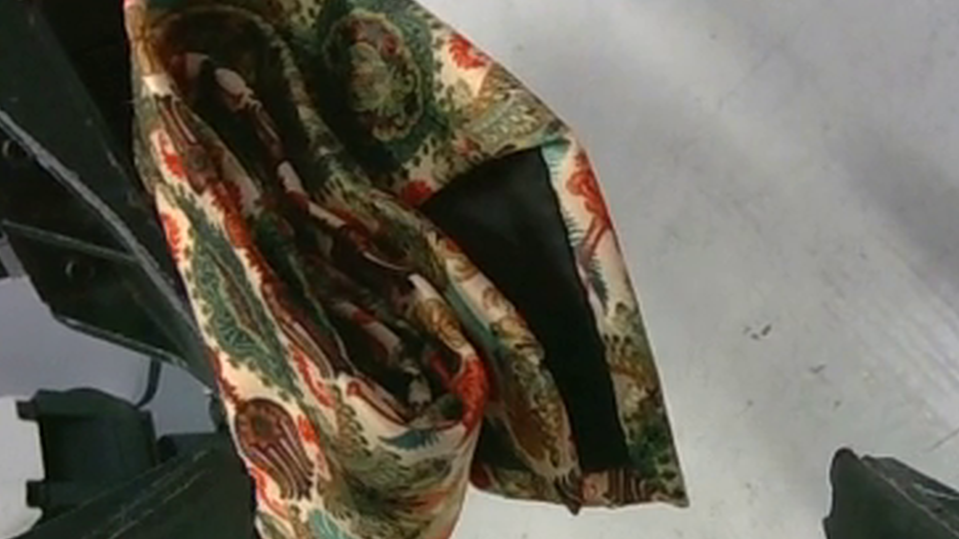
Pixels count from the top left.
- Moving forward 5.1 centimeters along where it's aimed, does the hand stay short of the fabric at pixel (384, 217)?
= nope
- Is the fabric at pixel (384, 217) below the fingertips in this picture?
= nope
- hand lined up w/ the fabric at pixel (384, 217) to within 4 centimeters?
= yep
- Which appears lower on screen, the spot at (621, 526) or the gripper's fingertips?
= the spot at (621, 526)
